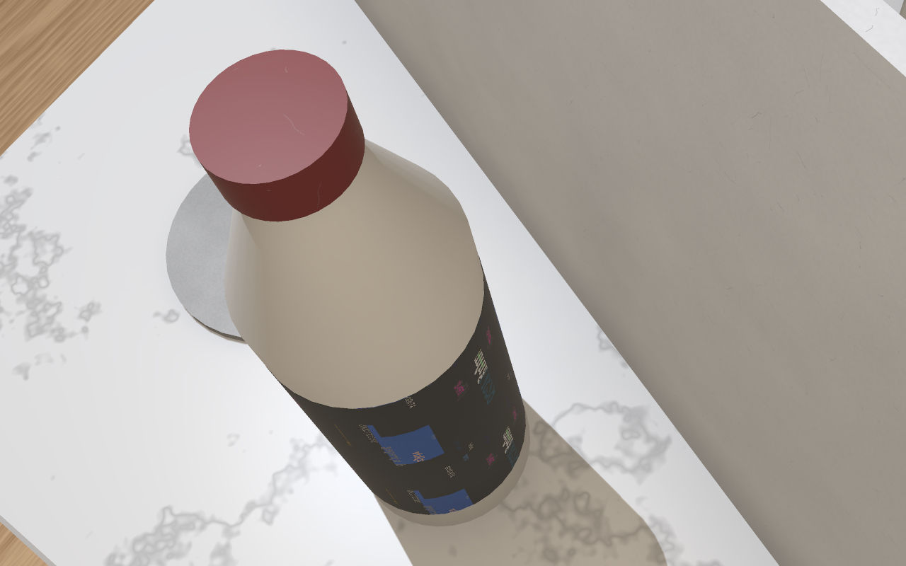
I want the one farther from the camera, point (509,185) or the bottle @ (362,291).
(1) the bottle @ (362,291) (2) point (509,185)
=> (2)
Quick one: point (306,281) nearer the lens than point (335,494)?
(1) No (2) Yes
=> (2)
Which lies at a shorter distance from the camera: point (347,460) or point (525,468)?
(1) point (347,460) (2) point (525,468)
=> (1)
How far do you reckon the bottle @ (362,291) is from point (525,468)?
(1) 88 mm (2) 148 mm
=> (2)
distance from camera to point (260,122)?
(1) 120 mm (2) 78 mm (3) 186 mm (4) 50 mm
=> (3)
If I drew a straight line from point (509,185) to point (335,494), how long would it be?
(1) 123 mm (2) 66 mm
=> (1)
How far does point (294,278) lie from the point of view of this shot?
(1) 146 mm (2) 206 mm (3) 74 mm (4) 104 mm
=> (2)
